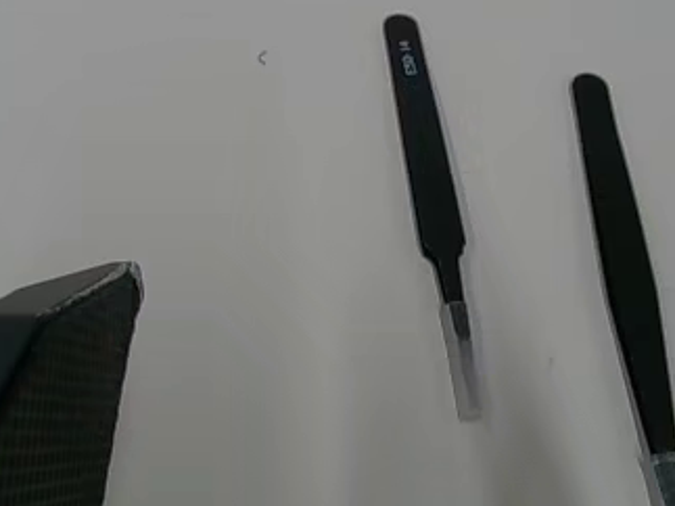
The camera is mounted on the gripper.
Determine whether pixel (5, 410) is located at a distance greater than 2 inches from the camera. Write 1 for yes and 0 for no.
1
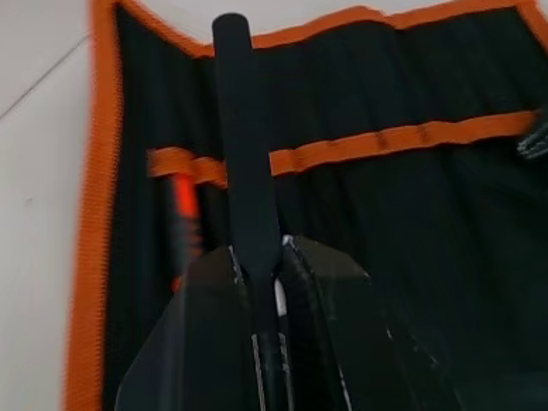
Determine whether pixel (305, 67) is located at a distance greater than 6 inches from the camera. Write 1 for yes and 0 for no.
1
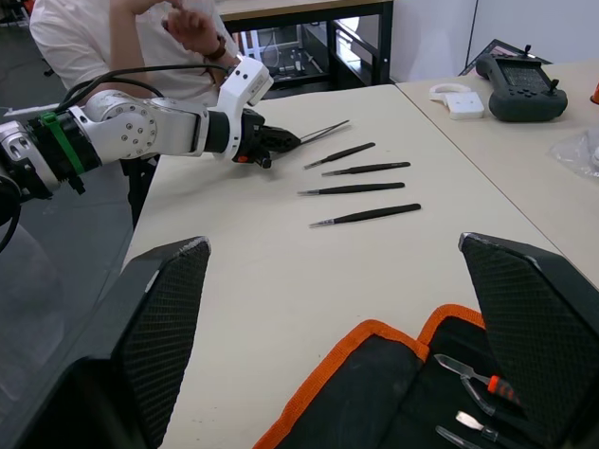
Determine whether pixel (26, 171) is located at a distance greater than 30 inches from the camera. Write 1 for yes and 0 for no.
0
